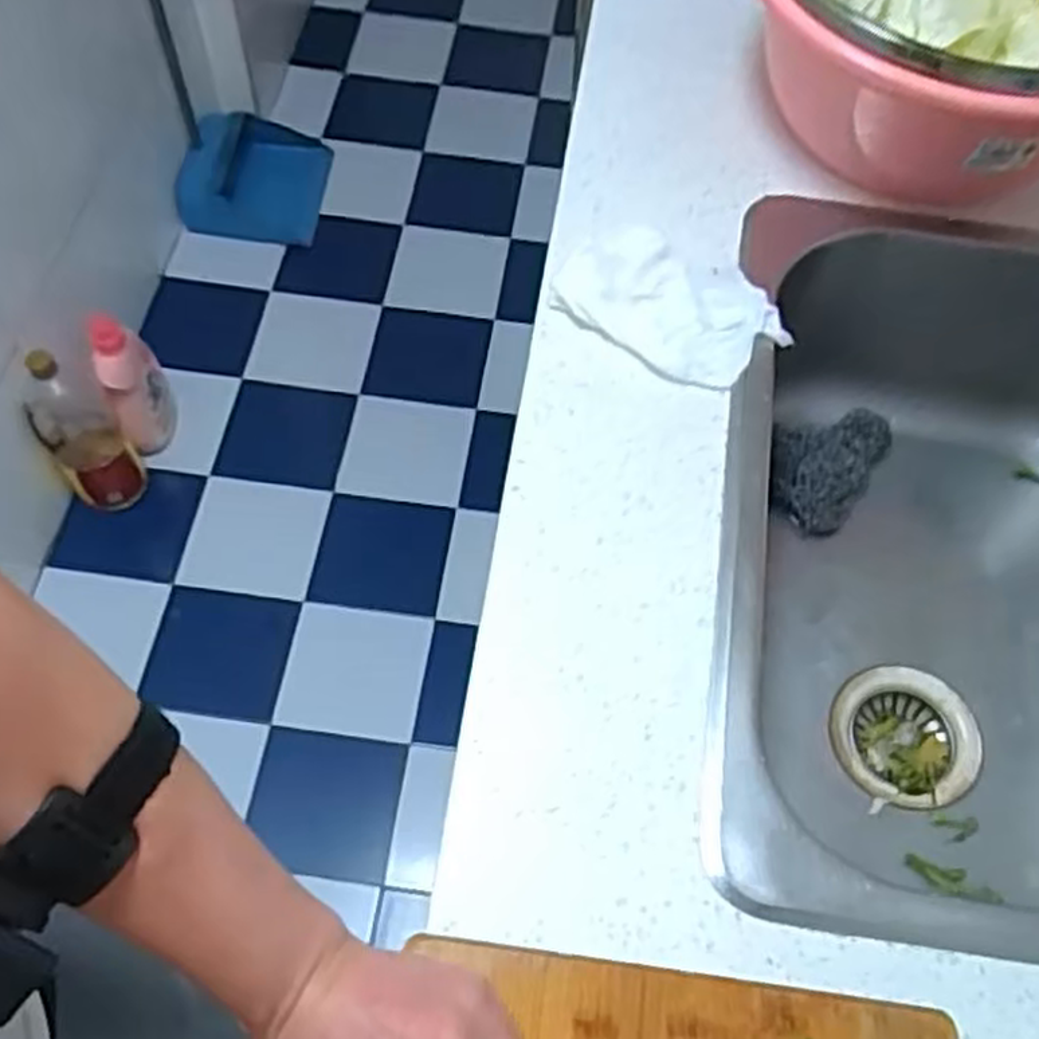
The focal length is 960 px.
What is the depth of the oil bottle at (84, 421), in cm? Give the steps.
Edges: (26, 357), (129, 508)
True size ≈ 27.6 cm
Size in pixels = sqrt((129 - 26)^2 + (508 - 357)^2) = 183 px
Distance from the camera = focal length * true size / size in pixels = 960 * 27.6 / 183 = 144.8 cm
